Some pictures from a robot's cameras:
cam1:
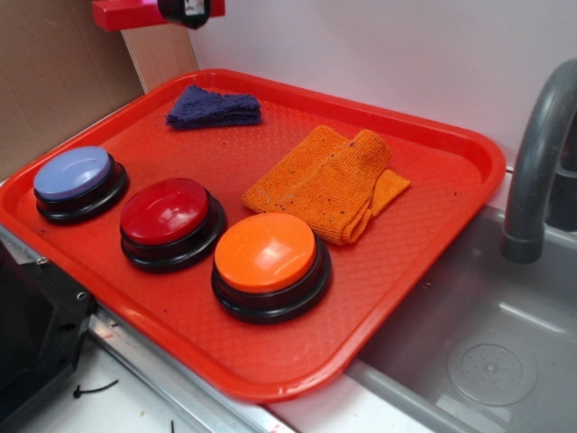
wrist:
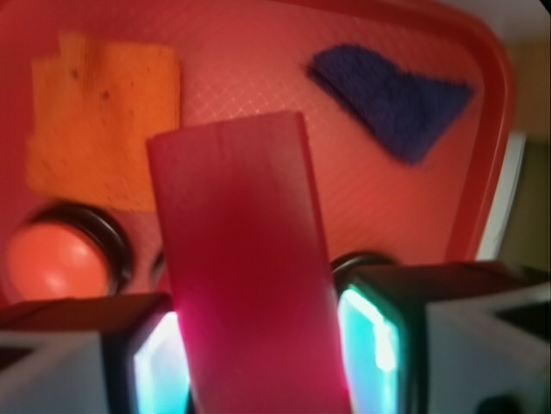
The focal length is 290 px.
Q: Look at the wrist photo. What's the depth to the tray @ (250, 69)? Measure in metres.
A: 0.193 metres
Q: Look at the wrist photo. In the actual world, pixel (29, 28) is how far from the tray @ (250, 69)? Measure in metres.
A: 0.167 metres
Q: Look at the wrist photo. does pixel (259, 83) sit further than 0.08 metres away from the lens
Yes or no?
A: yes
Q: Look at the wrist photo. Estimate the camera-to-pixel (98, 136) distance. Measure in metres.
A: 0.199 metres
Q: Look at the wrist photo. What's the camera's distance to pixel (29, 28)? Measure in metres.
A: 0.184 metres
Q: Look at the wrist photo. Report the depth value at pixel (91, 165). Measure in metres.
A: 0.203 metres
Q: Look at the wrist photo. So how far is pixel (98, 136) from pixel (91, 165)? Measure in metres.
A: 0.021 metres
